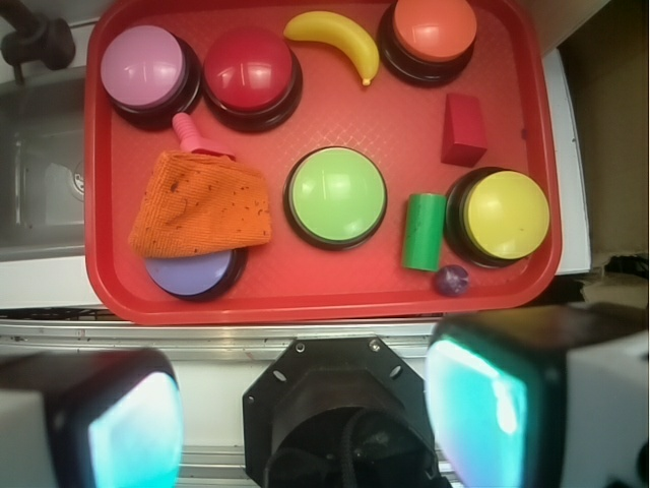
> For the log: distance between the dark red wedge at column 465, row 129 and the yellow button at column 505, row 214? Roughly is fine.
78 mm.
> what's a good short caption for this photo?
colorful buttons and toys seen from above
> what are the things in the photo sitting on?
they're on a red plastic tray with a sink beside it.
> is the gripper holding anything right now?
no, the gripper is open and isn't holding or touching anything.
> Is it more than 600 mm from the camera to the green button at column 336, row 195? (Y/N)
N.
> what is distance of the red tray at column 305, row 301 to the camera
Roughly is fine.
287 mm.
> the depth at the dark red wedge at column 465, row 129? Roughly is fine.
273 mm.
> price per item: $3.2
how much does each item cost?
each item costs $3.2.
